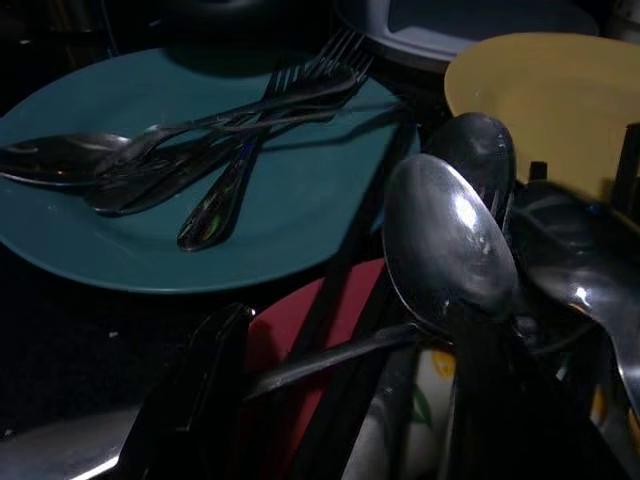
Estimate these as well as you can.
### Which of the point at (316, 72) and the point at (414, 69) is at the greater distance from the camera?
The point at (414, 69)

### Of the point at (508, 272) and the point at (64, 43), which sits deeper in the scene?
The point at (64, 43)

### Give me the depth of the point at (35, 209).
168 mm

